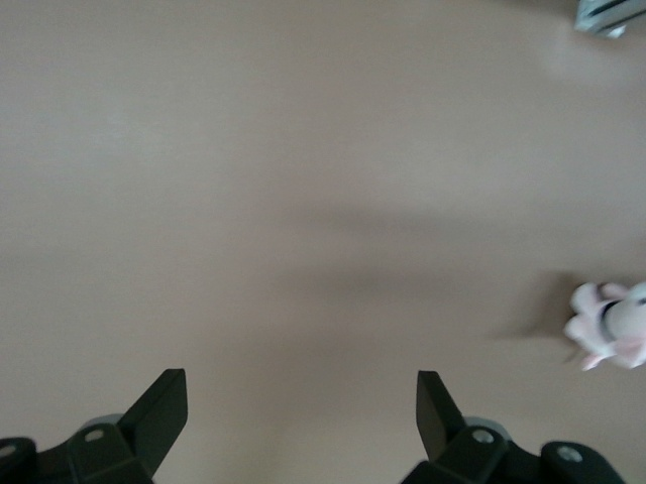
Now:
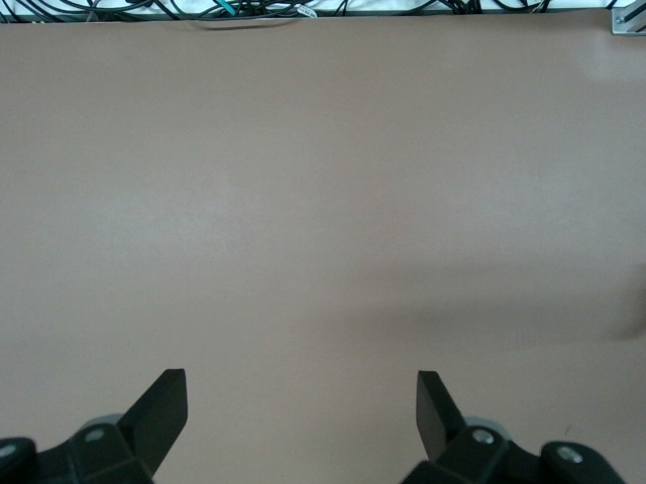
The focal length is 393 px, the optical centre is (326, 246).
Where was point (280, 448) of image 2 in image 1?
hidden
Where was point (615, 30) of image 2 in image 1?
[578, 22]
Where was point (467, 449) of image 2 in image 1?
on the gripper
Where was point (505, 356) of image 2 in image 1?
[406, 344]
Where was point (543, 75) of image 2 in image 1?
[499, 55]
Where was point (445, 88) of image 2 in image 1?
[395, 48]
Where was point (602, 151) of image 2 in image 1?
[538, 151]
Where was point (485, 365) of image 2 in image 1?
[385, 351]
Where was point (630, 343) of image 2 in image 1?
[522, 342]
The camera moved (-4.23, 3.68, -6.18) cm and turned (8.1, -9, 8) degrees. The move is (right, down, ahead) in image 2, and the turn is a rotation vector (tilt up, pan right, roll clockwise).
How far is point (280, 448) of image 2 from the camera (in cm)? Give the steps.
Same point in image 1: hidden, so can't triangulate
Estimated depth ~ 62.1 cm
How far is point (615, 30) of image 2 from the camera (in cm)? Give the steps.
Same point in image 1: (578, 22)
Lens distortion: small
With the camera's turn undone = (578, 22) rotated by (-8.1, 9, -8) degrees = (618, 33)
Shift in x = 618 - 615 = 3 px, too small to triangulate
Estimated depth ~ 62.7 cm
